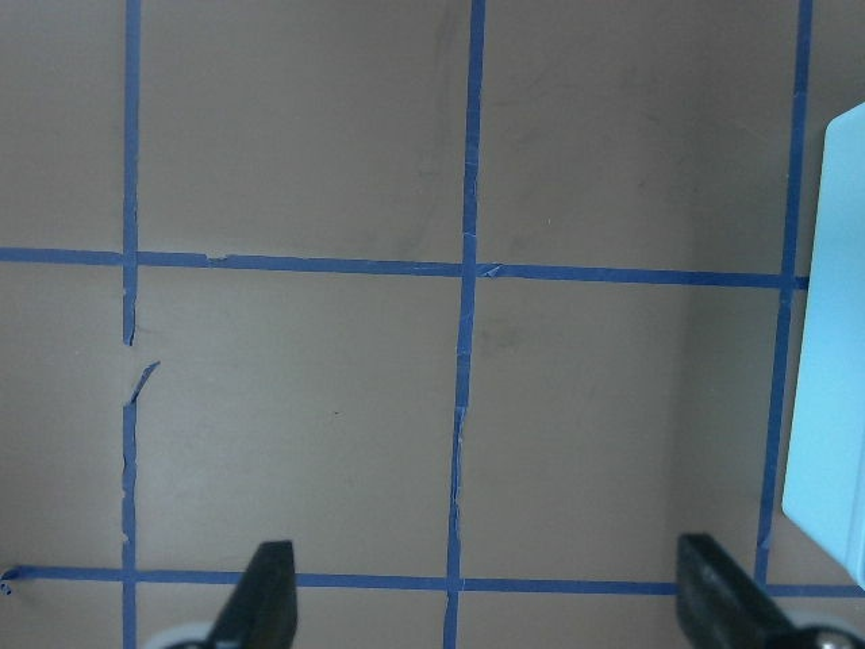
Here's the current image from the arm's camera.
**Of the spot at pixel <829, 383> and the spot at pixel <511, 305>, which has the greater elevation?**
It's the spot at pixel <829, 383>.

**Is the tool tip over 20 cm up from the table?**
Yes

